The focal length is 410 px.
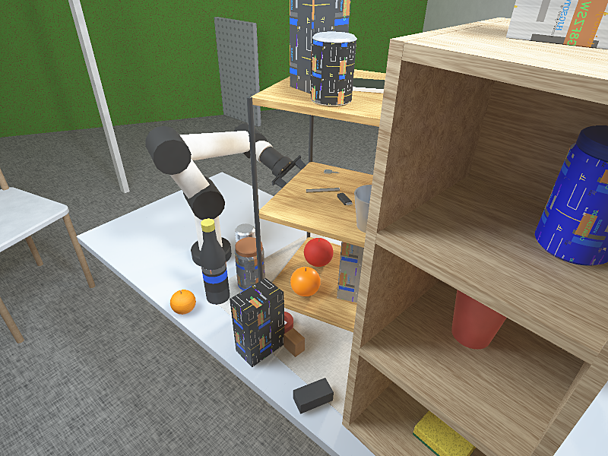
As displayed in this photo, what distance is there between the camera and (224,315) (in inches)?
39.47

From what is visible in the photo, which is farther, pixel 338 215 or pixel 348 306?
pixel 348 306

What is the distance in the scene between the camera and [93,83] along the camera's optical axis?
2387 mm

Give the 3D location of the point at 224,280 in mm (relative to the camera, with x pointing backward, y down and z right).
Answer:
(-1004, 130, -196)

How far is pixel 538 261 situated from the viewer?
468 mm

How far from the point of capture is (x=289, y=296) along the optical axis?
40.95 inches

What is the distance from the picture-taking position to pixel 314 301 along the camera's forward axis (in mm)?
1028

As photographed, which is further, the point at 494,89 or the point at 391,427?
the point at 391,427

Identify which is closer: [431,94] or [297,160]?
[431,94]

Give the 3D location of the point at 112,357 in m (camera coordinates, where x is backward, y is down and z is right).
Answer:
(-1.693, 0.538, -0.793)

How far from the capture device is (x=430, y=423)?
0.738 m

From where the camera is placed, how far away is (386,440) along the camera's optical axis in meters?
0.739

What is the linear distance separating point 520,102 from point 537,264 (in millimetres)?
226

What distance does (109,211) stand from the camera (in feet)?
8.540

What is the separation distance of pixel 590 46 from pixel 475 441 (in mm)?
467

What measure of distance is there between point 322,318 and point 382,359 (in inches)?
14.73

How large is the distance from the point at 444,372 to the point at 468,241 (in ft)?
0.730
